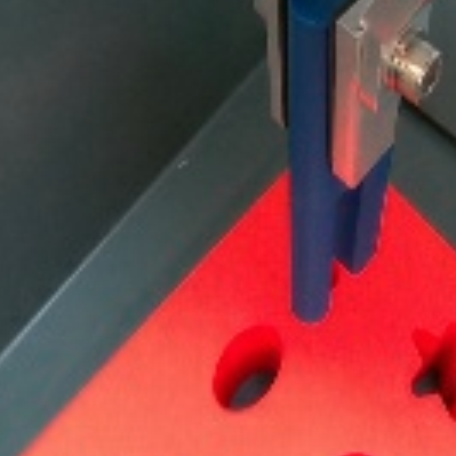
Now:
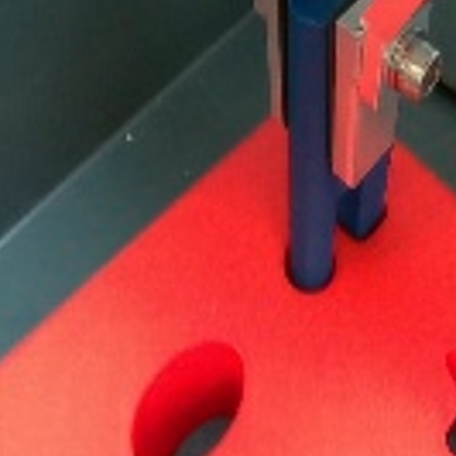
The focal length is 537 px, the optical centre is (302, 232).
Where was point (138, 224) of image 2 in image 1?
[195, 232]
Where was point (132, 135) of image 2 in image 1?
[185, 160]
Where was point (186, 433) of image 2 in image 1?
[239, 383]
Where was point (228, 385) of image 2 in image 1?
[271, 353]
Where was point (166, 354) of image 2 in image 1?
[231, 334]
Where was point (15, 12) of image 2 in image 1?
[107, 86]
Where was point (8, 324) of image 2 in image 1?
[109, 308]
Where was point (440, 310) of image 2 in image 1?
[409, 300]
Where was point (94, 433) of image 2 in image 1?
[190, 385]
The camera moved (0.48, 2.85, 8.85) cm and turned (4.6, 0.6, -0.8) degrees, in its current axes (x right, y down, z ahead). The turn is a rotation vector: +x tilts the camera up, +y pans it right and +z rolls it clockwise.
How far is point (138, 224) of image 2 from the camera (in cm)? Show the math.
Match in image 1: (195, 232)
Lens distortion: small
With the camera's turn undone = (195, 232) rotated by (-4.6, -0.6, 0.8) degrees = (189, 274)
Disparity in x = 189 - 138 = 51 px
Pixels from centre = 189 - 302 = -113 px
Depth = (focal length * move right - pixels from centre * move ahead) / disparity = (537 * 0.48 - (-113) * 8.85) / 51 = (257.76 - (-1000.05)) / 51 = 1257.81 / 51 = 24.7 cm
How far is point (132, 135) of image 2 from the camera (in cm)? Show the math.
Match in image 1: (185, 160)
Lens distortion: small, but non-square pixels can throw off triangulation
Depth: about 27.0 cm
